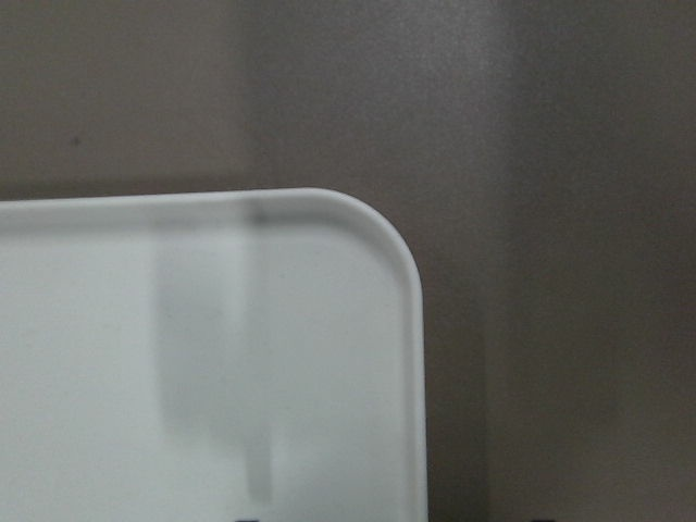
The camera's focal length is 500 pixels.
[request] How far does pixel (219, 339) lie from the point of view of this shot? Measure in centimetres.
[reply] 16.6
[request] What's the camera depth reading for pixel (268, 198)? Measure in centimetres.
[reply] 16.0
[request] What's the length of the vector from pixel (211, 342) to pixel (32, 73)? Measure in centimetres.
[reply] 11.4
[request] Quick one: depth of pixel (32, 73)? Measure in centimetres.
[reply] 17.6
